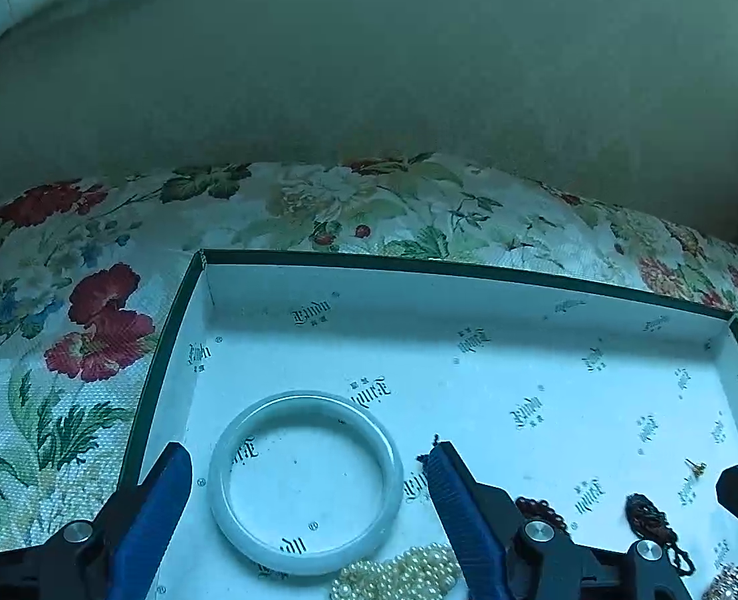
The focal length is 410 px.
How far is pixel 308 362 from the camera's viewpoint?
0.172 meters

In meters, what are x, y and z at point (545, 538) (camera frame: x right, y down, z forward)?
(0.039, 0.047, 0.069)

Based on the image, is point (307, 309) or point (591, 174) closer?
point (307, 309)

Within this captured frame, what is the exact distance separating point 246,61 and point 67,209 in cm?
19.5

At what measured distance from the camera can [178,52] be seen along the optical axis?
0.906 ft

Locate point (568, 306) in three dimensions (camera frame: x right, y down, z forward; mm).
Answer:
(102, 1, 191)

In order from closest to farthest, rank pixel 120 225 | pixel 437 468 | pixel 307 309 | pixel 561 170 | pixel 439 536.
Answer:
pixel 437 468 → pixel 439 536 → pixel 307 309 → pixel 120 225 → pixel 561 170

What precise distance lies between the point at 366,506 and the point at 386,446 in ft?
0.077

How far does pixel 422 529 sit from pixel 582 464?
8.1 cm

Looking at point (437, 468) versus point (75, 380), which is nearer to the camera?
point (437, 468)

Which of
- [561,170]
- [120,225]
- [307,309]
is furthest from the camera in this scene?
[561,170]

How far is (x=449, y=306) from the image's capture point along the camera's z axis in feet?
0.613

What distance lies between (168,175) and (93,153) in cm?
9.8

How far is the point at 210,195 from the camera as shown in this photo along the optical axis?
282mm

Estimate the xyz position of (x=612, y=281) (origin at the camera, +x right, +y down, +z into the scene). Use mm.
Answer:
(177, -18, 259)

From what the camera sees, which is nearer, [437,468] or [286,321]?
[437,468]

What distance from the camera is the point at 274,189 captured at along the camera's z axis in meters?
0.290

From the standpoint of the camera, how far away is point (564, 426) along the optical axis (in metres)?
0.167

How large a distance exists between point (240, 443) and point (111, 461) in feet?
0.181

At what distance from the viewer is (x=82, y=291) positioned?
0.208 metres

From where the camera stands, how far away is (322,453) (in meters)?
0.145

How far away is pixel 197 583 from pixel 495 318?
6.68 inches

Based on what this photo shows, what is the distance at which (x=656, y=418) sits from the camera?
6.93 inches
